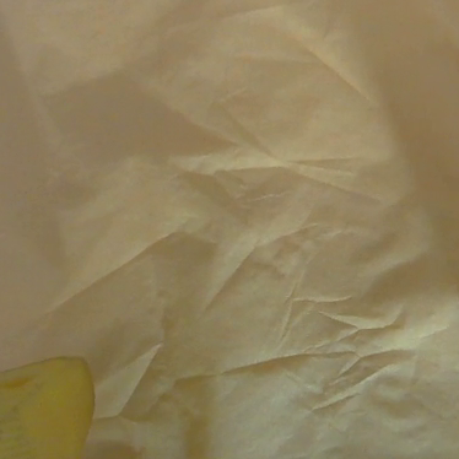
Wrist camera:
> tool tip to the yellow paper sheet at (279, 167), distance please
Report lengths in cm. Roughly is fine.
4 cm from the fingertips.
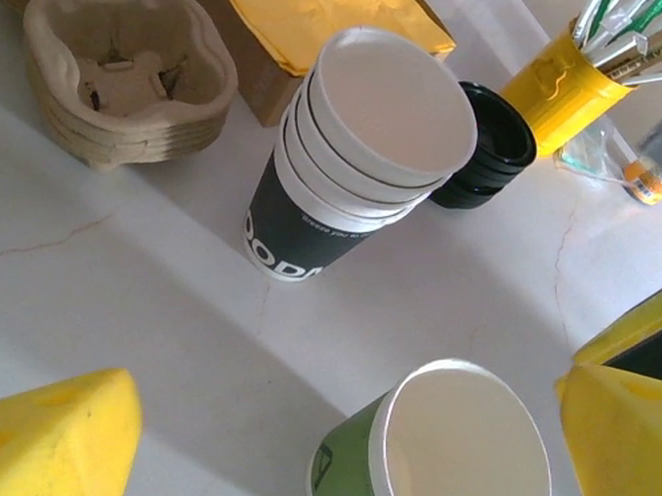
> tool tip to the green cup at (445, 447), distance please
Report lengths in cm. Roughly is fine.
21 cm from the fingertips.
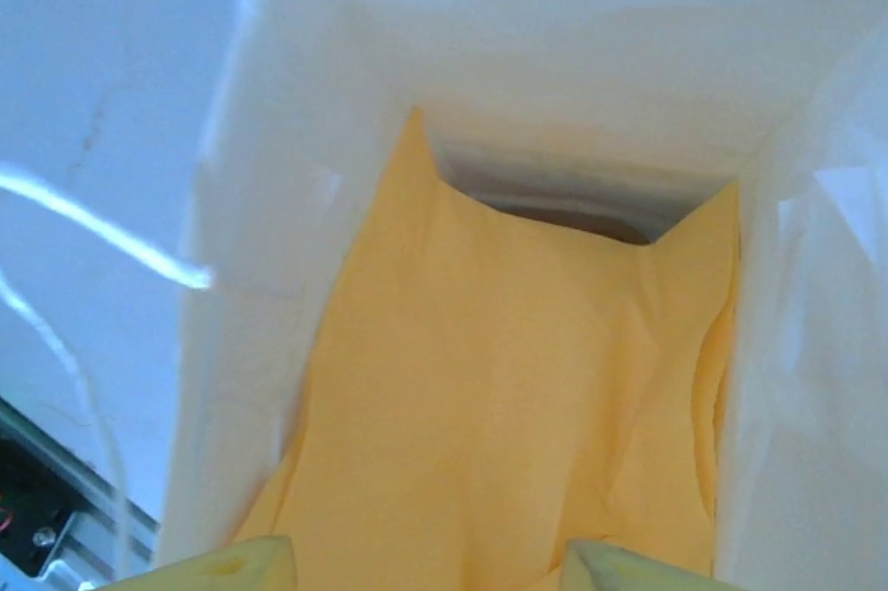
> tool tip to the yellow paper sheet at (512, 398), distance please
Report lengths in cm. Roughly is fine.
14 cm from the fingertips.
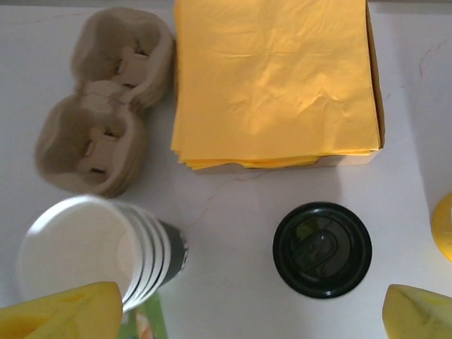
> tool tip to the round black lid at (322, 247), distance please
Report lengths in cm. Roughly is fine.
22 cm from the fingertips.
